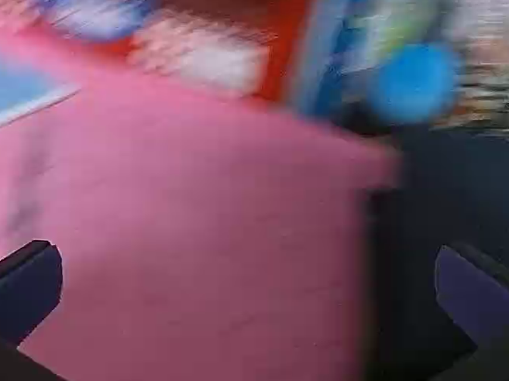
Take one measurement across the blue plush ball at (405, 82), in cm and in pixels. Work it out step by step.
Physical span ≈ 6.7 cm
Endpoints: (375, 75), (453, 94)
Span in the image = √((453 − 375)² + (94 − 75)²) = 80 px
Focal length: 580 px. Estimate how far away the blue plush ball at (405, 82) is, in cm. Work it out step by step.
Depth = focal length × physical span ÷ span in the image = 580 × 6.7 ÷ 80 = 48.6 cm
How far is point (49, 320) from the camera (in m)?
0.230
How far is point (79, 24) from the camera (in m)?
0.484
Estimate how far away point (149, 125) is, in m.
0.416
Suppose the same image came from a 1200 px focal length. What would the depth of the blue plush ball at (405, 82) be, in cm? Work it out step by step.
Depth = focal length × physical span ÷ span in the image = 1200 × 6.7 ÷ 80 = 100.5 cm
